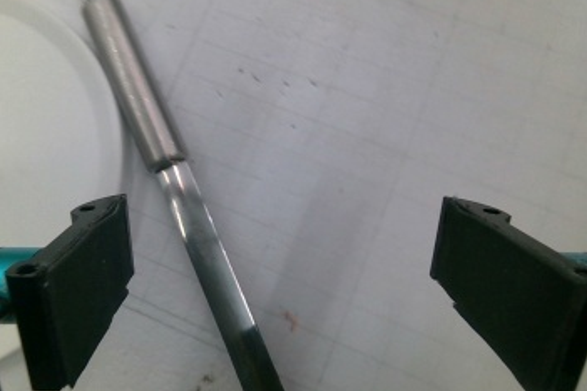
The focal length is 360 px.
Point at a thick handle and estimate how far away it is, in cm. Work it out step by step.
Location: (156, 134)
Endpoints: (114, 88), (146, 74)
Apparent size = √((146 - 114)² + (88 - 74)²) = 35 px
Actual size ≈ 1.9 cm
Distance = focal length · actual size / apparent size = 360 · 1.9 / 35 = 19.5 cm
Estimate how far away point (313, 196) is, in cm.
18.2
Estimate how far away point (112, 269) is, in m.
0.087
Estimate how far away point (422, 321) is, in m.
0.171
